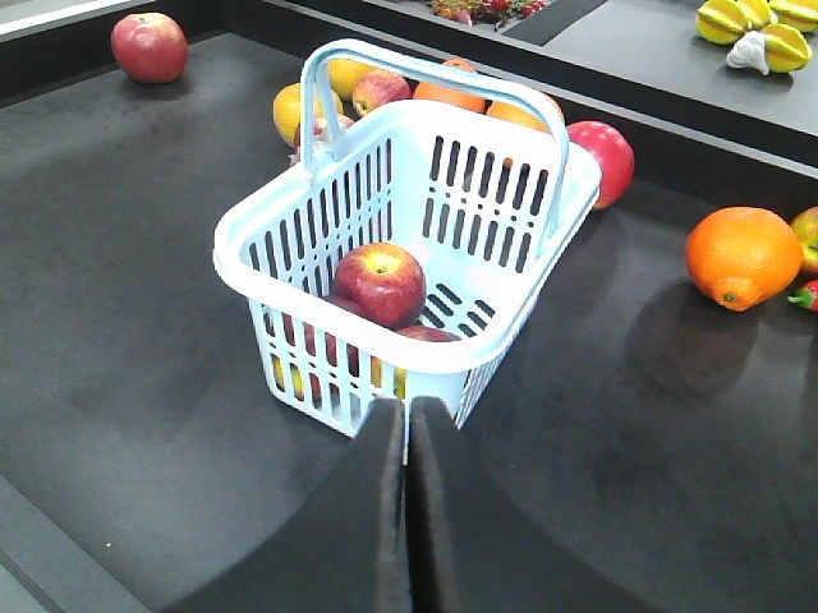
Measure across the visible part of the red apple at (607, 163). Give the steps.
True span ≈ 8.8 cm
Edges: (593, 120), (619, 198)
Span in the image = √((619 - 593)² + (198 - 120)²) = 82 px
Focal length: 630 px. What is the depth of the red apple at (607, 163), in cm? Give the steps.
Depth = focal length × true span / span in the image = 630 × 8.8 / 82 = 67.6 cm
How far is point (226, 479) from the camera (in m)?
0.432
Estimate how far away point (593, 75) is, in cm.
85.1
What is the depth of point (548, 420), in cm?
49.4
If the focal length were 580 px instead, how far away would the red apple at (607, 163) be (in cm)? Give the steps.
Depth = focal length × true span / span in the image = 580 × 8.8 / 82 = 62.2 cm
